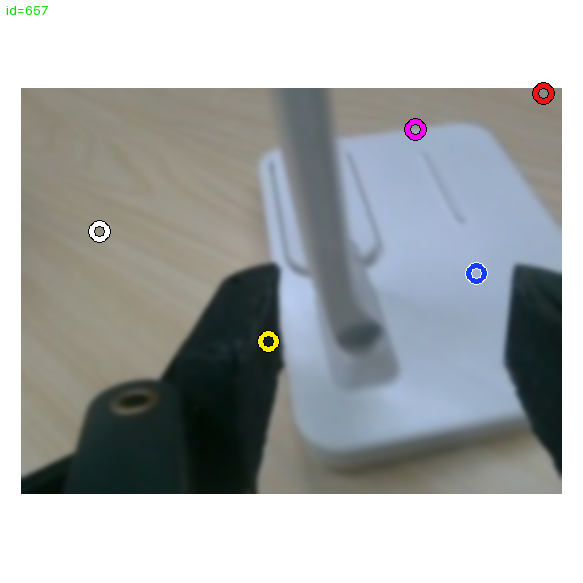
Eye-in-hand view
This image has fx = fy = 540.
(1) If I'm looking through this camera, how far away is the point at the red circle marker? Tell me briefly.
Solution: Estimated at 31.1 centimeters.
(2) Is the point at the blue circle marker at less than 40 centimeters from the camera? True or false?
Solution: True.
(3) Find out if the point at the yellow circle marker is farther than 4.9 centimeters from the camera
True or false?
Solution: True.
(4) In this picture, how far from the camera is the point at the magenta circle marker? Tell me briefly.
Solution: Roughly 27.6 centimeters.
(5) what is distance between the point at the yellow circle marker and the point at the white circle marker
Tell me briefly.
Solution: Roughly 22.0 centimeters in a straight line.
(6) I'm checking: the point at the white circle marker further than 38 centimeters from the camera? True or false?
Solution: False.
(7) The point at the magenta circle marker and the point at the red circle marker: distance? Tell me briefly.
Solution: Approximately 10.1 centimeters.
